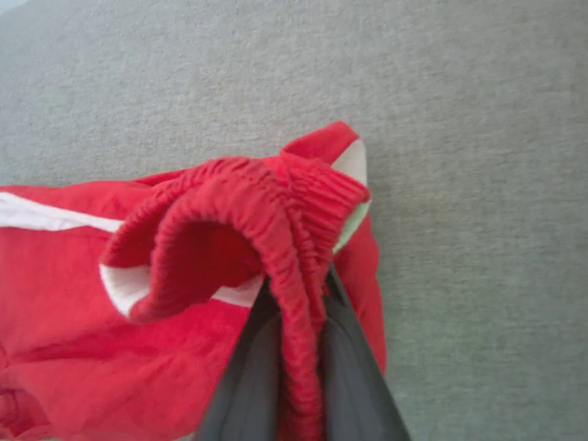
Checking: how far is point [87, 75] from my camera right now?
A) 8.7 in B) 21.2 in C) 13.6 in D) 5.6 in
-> A)
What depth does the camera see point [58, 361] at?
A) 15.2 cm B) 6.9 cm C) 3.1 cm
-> A)
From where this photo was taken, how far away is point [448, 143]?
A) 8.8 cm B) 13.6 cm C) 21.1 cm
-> B)
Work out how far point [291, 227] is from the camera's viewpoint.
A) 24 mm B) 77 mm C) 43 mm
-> B)
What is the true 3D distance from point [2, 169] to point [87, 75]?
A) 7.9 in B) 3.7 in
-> B)
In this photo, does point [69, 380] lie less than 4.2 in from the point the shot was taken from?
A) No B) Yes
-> A)
